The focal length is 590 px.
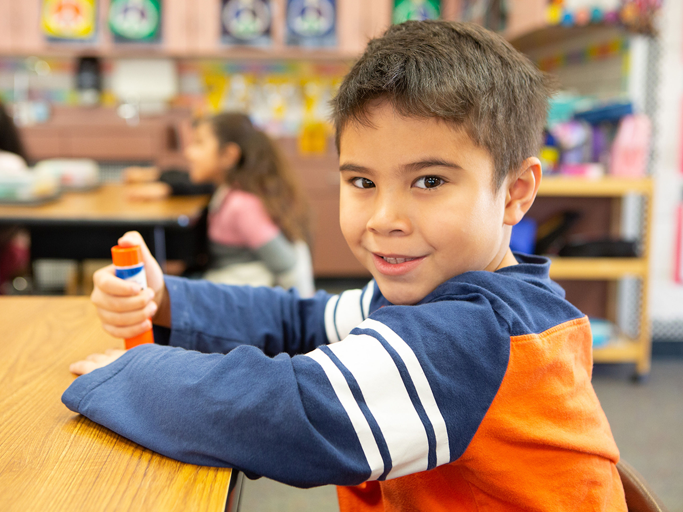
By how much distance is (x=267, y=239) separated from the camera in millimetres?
2024

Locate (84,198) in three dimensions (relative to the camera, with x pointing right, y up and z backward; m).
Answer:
(-0.96, 0.22, -2.20)

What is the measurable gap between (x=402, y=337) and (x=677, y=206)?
2.42m

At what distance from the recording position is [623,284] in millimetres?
2530

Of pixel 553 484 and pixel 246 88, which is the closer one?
pixel 553 484

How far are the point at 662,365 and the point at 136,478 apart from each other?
2.62 meters

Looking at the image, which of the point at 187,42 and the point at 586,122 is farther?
the point at 187,42

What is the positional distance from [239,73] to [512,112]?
151 inches

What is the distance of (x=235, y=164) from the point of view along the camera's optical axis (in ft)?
7.46

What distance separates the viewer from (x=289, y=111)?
4102mm

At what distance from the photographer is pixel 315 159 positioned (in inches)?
141

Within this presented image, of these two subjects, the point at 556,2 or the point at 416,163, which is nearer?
the point at 416,163

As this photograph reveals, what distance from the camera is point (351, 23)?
385 centimetres

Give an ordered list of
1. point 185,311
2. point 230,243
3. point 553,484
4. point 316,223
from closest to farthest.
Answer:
point 553,484 → point 185,311 → point 230,243 → point 316,223

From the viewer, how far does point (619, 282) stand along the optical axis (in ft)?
8.34

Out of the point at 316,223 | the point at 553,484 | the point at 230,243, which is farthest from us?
the point at 316,223

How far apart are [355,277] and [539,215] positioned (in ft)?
4.98

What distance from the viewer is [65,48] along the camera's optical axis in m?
3.81

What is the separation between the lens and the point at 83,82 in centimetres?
387

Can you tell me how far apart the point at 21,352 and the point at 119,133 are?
3.18 meters

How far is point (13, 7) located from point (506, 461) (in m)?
4.32

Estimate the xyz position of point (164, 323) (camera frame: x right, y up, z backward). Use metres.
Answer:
(-0.24, -0.09, -0.79)

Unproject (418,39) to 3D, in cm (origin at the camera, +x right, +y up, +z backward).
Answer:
(9, 24, -65)
